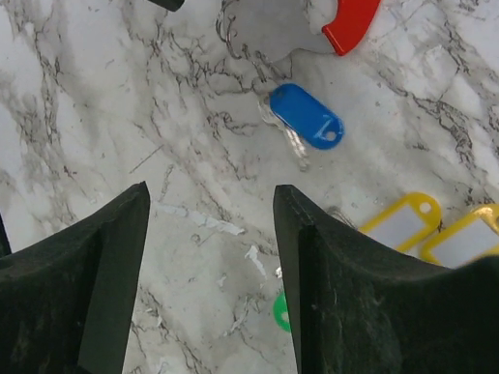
How far is the blue key at (294, 105) beyond where the jaws currently end, along the gripper axis? I need it in centimetres. A rough figure will do. Just the number.
8
what sideways move puts the gripper in line with the blue key at (294, 105)? I need it in centimetres. A rough figure will do.
5 to the right
How far must I translate sideways so my jaws align with the silver key at (268, 115)? I need it in centimetres. A rough figure will do.
3 to the right
I need the approach-axis distance from the fingertips to the silver key at (268, 115). I need it in centimetres. A rough figure will do. Just the number.
8
